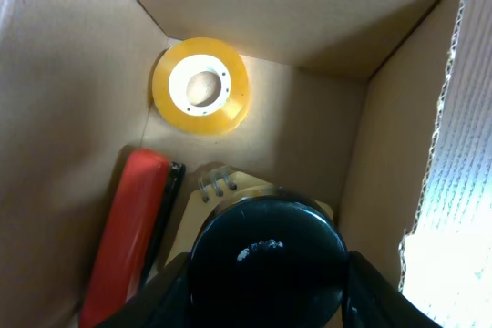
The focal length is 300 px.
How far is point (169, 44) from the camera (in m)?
0.18
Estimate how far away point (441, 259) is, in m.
0.17
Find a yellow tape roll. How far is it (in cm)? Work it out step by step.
Location: (200, 55)
Edges: (152, 86), (249, 86)
Size in pixels = 249 − 152 = 97 px
Physical size ≈ 5.4 cm
Distance from the camera = focal length × physical size ÷ size in pixels = 300 × 5.4 ÷ 97 = 16.7 cm
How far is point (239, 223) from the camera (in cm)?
8.6
